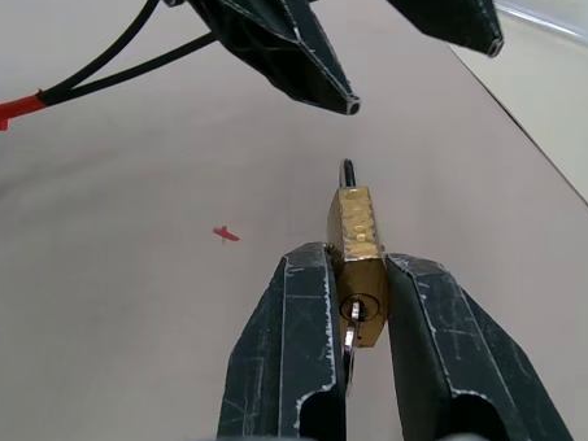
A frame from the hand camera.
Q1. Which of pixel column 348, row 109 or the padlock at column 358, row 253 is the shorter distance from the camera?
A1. padlock at column 358, row 253

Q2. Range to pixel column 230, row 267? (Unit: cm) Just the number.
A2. 25.5

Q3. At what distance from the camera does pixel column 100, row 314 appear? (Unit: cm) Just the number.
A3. 23.6

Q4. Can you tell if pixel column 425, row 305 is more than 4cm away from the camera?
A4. Yes.

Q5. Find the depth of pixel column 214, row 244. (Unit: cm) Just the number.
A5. 26.4

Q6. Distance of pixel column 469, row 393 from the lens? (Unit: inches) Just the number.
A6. 2.4

